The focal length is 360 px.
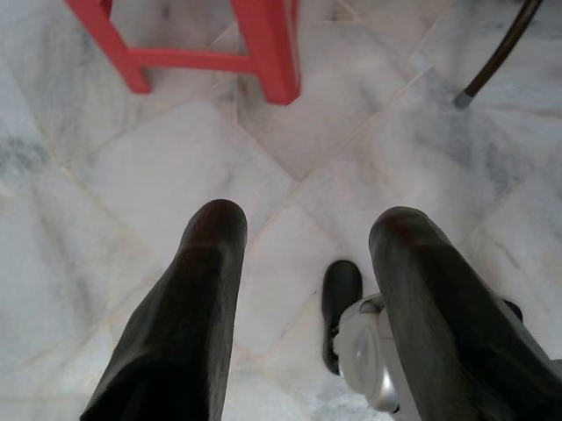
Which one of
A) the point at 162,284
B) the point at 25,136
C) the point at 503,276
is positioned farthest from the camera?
the point at 25,136

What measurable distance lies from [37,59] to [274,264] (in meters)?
0.643

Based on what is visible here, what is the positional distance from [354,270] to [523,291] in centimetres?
31.1

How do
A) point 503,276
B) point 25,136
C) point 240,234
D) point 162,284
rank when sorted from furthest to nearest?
point 25,136, point 503,276, point 240,234, point 162,284

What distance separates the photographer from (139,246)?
67.4 cm

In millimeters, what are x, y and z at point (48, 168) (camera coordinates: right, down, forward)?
(-464, -80, 701)

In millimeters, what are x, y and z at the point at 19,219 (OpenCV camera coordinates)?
(-518, 21, 696)

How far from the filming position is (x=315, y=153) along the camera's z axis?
2.197 feet

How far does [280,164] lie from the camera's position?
671 millimetres

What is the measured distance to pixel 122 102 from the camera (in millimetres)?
702

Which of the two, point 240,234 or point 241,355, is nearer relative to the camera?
point 240,234

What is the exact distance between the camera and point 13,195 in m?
0.701

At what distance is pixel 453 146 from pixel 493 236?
0.594 ft

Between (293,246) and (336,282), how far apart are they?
0.103 metres

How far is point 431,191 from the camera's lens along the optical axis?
65.3cm

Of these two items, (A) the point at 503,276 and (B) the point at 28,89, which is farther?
(B) the point at 28,89

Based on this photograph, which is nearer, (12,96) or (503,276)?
(503,276)

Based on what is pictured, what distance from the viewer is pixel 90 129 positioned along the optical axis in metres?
0.702

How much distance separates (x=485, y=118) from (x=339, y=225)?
0.342 m

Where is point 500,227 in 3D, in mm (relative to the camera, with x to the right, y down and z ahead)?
(399, 34, 641)

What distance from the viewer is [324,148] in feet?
2.198

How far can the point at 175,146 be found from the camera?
0.686 m

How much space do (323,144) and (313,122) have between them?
0.153 ft
